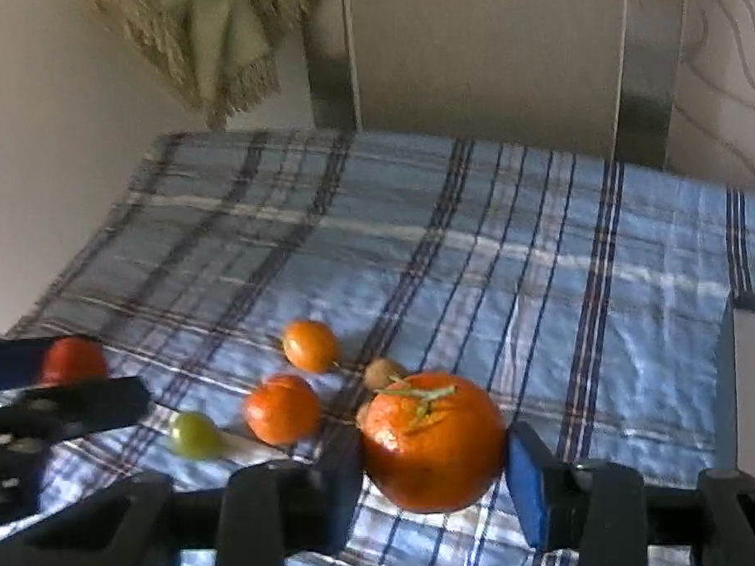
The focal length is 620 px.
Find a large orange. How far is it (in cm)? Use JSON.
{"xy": [431, 430], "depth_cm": 13.3}
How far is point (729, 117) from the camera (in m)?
0.580
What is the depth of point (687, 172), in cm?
63.5
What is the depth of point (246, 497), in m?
0.082
